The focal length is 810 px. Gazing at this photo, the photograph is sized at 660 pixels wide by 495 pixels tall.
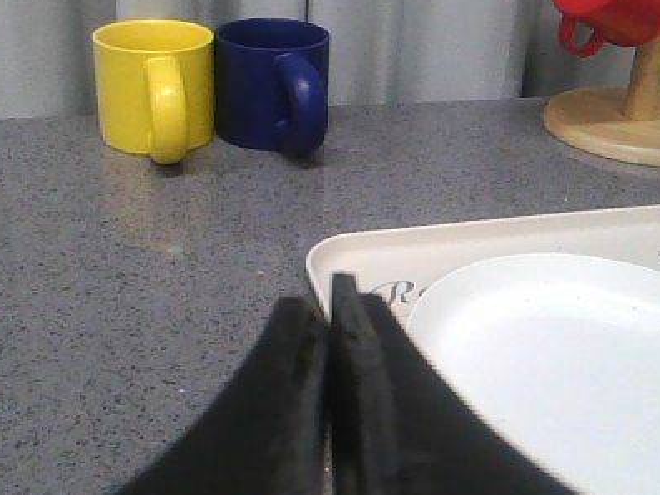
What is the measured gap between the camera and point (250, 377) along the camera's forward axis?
94 millimetres

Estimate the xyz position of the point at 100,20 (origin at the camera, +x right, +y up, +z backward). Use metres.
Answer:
(-0.186, 0.184, -0.648)

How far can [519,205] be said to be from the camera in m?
0.550

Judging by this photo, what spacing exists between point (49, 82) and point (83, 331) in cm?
30.8

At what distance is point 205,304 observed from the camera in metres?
0.433

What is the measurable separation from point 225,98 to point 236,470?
0.551 m

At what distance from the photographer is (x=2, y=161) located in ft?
1.884

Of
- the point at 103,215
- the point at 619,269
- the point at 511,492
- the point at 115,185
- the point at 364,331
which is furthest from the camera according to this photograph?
the point at 115,185

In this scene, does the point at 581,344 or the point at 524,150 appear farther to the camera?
the point at 524,150

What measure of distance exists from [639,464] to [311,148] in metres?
0.317

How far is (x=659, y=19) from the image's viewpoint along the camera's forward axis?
56.5 centimetres

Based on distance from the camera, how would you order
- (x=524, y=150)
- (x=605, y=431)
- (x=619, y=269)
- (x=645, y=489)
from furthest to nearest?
(x=524, y=150), (x=619, y=269), (x=605, y=431), (x=645, y=489)

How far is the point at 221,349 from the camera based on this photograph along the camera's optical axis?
0.401 m

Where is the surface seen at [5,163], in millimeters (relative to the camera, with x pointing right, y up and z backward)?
(-228, 59, -572)

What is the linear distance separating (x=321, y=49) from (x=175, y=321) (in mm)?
257

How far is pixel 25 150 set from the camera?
0.592 meters

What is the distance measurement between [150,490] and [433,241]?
16.95 inches

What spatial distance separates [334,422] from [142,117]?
494 mm

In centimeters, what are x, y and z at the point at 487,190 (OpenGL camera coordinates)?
(11.0, 4.0, -56.8)

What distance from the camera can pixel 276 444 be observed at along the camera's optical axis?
0.254 ft

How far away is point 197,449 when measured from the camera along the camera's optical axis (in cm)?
7.7

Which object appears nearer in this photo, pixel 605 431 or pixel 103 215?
pixel 605 431

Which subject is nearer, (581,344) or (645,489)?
(645,489)
